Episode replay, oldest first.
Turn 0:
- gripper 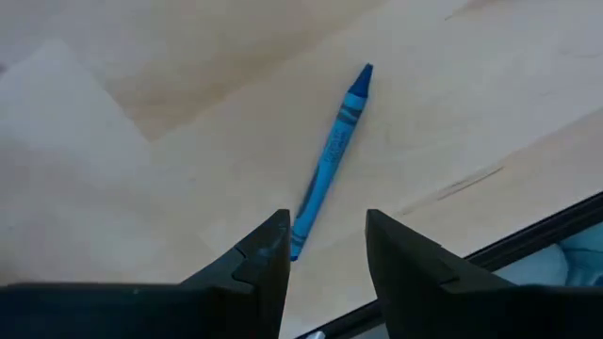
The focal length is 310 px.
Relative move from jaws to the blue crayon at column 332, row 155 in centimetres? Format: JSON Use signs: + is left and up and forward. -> {"left_cm": -0.2, "up_cm": 1.8, "forward_cm": 2.7}
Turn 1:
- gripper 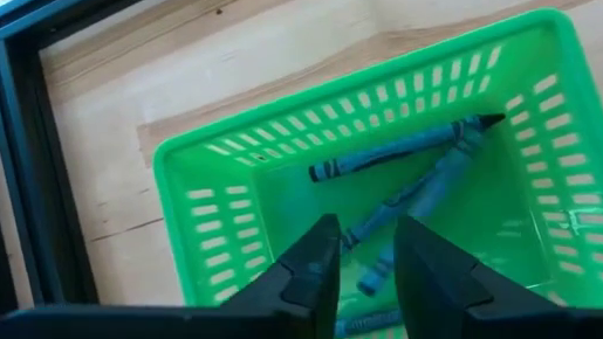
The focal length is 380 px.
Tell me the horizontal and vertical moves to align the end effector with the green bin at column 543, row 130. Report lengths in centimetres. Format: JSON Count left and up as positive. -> {"left_cm": -7.0, "up_cm": 2.0}
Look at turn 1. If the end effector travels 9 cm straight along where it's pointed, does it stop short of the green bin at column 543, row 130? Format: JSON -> {"value": false}
